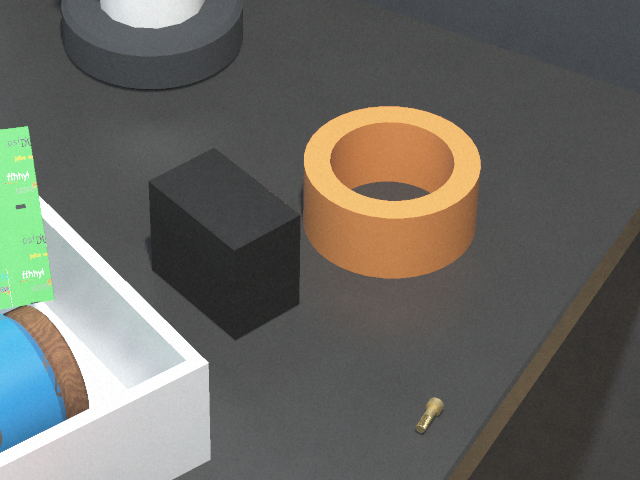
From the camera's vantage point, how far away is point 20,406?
1.25 meters

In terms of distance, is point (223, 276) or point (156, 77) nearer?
point (223, 276)

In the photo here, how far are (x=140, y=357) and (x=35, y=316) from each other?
70 mm

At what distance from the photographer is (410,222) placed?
1406 mm

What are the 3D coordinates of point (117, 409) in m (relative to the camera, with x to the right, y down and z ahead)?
(-0.106, 0.089, 1.243)

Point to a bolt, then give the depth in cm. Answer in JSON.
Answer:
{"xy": [429, 414], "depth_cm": 133.7}

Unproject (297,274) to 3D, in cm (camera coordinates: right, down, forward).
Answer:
(-1.3, 2.0, 139.7)

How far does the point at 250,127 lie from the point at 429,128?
0.446 ft

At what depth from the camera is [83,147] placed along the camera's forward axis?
152.5cm

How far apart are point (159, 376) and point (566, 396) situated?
1.932 feet

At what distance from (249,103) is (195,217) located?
214 millimetres

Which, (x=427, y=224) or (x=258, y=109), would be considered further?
(x=258, y=109)

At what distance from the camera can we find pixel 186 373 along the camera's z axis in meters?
1.26

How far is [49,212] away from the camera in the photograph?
53.56 inches

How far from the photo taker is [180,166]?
139.9 cm

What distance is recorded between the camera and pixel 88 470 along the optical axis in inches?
49.46

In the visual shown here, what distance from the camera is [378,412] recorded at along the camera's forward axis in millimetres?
1348

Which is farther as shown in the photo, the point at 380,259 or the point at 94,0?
the point at 94,0
